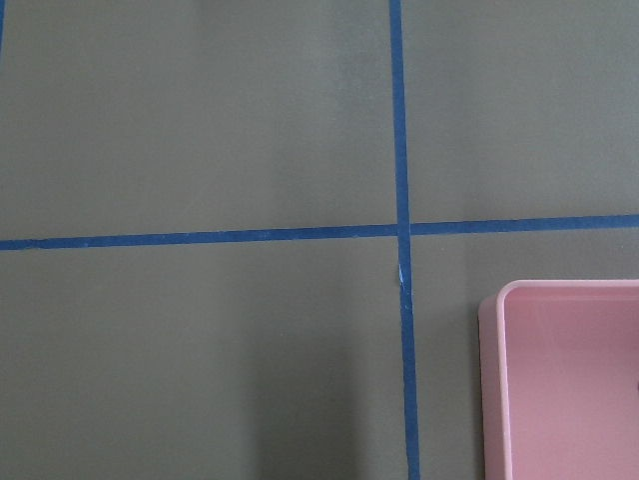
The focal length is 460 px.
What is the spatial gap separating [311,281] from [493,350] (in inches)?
6.26

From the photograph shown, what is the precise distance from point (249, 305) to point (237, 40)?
24.5 centimetres

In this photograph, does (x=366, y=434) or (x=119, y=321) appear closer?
(x=366, y=434)

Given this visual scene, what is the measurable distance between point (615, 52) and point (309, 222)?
0.29 meters

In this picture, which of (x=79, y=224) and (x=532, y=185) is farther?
(x=79, y=224)

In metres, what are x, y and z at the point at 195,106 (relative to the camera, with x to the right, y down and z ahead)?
(-0.117, -0.122, 0.429)

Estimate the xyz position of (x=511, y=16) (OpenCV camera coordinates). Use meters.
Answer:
(0.166, -0.193, 0.400)

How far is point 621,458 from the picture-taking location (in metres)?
0.35

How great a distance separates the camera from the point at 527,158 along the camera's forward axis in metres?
0.38

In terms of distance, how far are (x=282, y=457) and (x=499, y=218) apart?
0.27 m

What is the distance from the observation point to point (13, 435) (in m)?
0.41

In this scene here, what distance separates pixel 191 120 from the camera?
42.8 cm

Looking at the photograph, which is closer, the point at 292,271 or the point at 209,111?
the point at 292,271

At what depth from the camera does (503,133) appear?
389 millimetres

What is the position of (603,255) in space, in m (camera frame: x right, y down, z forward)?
(0.225, 0.014, 0.367)

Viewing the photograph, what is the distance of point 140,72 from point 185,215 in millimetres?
148

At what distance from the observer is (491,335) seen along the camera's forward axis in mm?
304

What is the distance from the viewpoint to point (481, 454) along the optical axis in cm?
36.1

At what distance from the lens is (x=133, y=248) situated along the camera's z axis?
0.42 m

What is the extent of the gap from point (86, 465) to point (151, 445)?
6.2cm

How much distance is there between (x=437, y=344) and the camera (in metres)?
0.38
